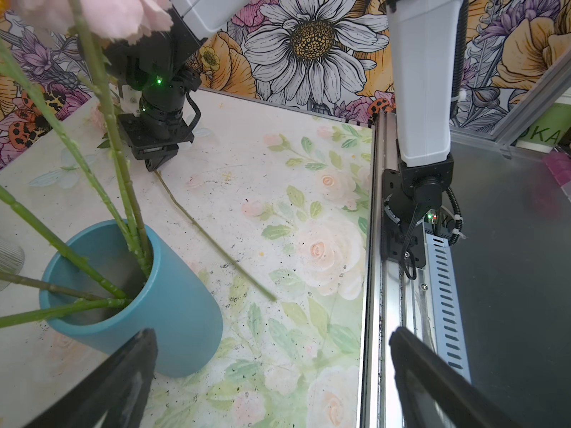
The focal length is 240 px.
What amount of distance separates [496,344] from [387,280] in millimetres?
158

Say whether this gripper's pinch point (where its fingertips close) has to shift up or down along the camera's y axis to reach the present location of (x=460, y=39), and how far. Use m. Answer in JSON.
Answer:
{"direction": "up", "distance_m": 0.218}

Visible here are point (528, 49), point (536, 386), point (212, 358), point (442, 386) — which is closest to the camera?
point (442, 386)

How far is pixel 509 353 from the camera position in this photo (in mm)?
353

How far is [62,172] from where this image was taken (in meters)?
0.450

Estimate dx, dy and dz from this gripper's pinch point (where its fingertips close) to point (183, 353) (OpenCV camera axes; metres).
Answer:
(-0.095, 0.079, 0.136)

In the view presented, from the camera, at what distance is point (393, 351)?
0.322ft

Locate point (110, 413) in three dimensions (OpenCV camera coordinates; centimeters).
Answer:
(-5.5, 5.9, 7.5)

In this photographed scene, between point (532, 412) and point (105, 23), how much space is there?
0.539 metres

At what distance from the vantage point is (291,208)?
0.453 metres

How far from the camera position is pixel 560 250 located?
451mm

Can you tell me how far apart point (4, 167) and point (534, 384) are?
963 millimetres

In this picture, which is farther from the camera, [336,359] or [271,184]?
[271,184]

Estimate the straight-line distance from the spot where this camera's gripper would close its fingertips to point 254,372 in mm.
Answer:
259

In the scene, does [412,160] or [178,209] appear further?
[178,209]

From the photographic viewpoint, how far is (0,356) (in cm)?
29.2

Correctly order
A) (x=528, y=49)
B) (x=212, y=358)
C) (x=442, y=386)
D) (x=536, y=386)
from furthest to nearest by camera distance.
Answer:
(x=528, y=49)
(x=536, y=386)
(x=212, y=358)
(x=442, y=386)

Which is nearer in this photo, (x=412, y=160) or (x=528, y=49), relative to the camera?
(x=412, y=160)

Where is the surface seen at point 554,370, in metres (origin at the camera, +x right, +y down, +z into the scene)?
(0.363, 0.197, 0.348)

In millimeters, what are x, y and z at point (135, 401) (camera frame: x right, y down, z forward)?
(-52, 60, 82)

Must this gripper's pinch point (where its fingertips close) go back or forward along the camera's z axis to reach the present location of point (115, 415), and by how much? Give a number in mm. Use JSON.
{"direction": "back", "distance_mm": 19}

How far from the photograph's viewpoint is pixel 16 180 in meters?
0.430

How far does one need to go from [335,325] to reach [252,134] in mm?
411

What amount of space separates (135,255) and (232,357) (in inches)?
8.31

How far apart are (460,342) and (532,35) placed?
54.9 cm

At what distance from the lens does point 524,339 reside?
1.197ft

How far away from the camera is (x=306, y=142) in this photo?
557mm
